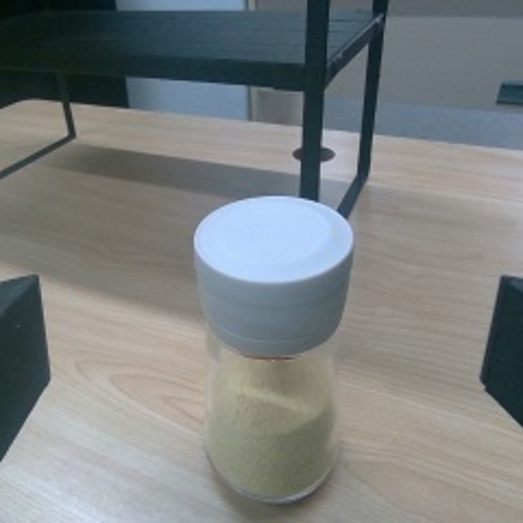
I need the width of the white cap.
70 mm
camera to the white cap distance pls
232 mm
